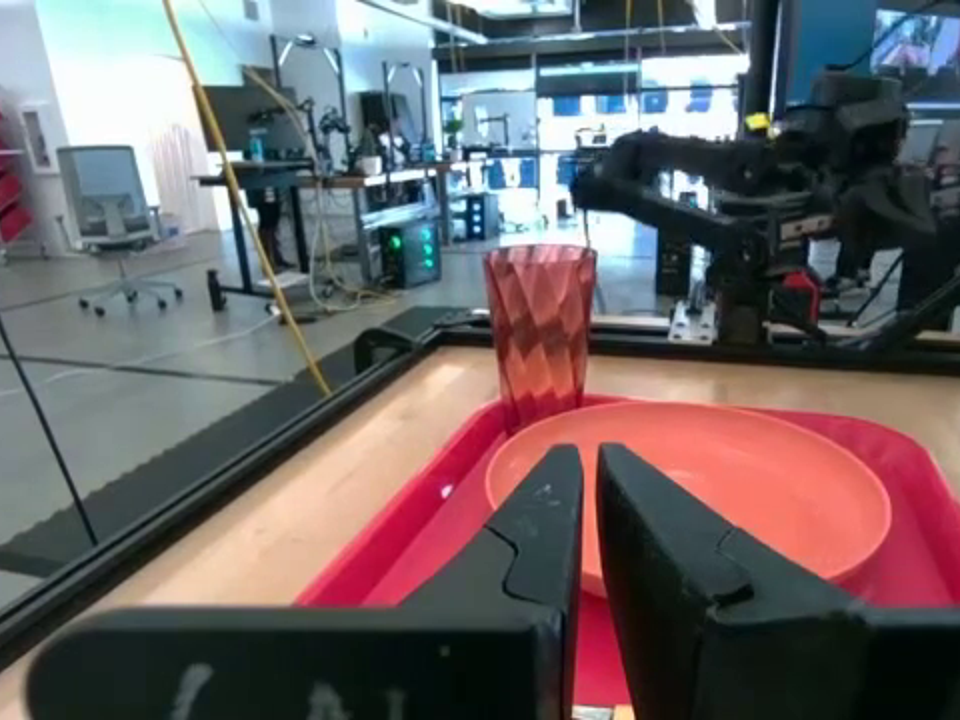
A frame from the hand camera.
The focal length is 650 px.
Is the tray at (933, 569) left or right of the gripper, and by how much?
Right by 21.9 centimetres.

Up or down in my own frame, to aim at the tray at (933, 569)?
Down.

Is the cup at (541, 277) left or right of the gripper, and by how much?
Left by 0.7 centimetres.

What forward advance puts the fingertips level with the cup at (541, 277)?
Roughly 38.0 centimetres.

